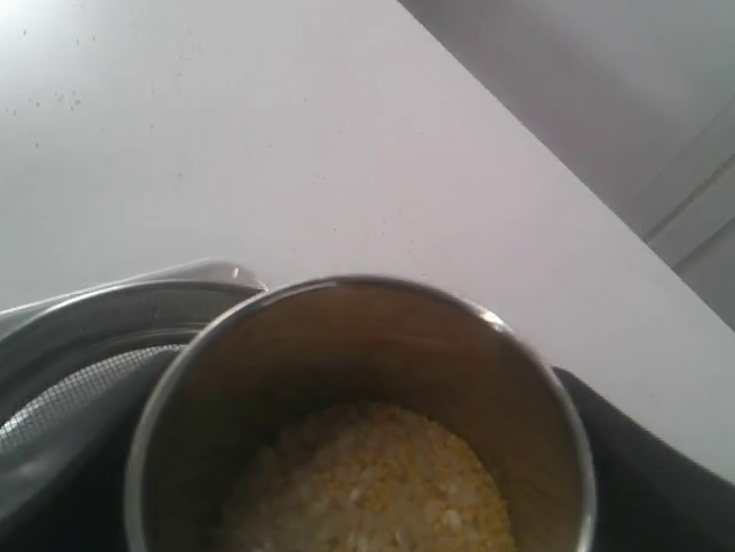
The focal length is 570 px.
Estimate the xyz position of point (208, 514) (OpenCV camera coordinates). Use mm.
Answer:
(-28, 42, 104)

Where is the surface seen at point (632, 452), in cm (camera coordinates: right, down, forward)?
(3.5, 2.3, 7.7)

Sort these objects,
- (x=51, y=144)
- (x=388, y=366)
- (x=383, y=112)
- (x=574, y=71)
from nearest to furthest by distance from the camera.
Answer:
1. (x=388, y=366)
2. (x=51, y=144)
3. (x=383, y=112)
4. (x=574, y=71)

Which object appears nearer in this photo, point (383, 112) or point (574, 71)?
point (383, 112)

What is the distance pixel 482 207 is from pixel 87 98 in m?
0.33

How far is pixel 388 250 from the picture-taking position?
428mm

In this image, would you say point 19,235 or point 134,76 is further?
point 134,76

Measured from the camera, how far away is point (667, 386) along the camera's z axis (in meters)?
0.41

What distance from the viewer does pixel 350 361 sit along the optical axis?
0.374 feet

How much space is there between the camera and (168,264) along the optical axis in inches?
14.44

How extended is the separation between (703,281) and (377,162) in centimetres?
74.4

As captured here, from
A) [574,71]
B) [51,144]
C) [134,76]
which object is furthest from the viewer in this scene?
[574,71]

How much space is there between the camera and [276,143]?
47.1cm

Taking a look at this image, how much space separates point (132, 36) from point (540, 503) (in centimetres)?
54.1

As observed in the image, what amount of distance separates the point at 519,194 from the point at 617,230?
93 mm

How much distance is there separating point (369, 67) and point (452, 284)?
0.28m

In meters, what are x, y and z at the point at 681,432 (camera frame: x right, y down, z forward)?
(0.210, 0.105, 0.392)

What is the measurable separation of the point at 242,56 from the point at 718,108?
724mm

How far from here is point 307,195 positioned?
441 millimetres

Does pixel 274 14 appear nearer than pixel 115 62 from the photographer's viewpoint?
No

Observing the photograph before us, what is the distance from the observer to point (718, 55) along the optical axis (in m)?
0.83

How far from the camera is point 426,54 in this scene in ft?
2.08

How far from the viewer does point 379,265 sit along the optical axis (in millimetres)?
415
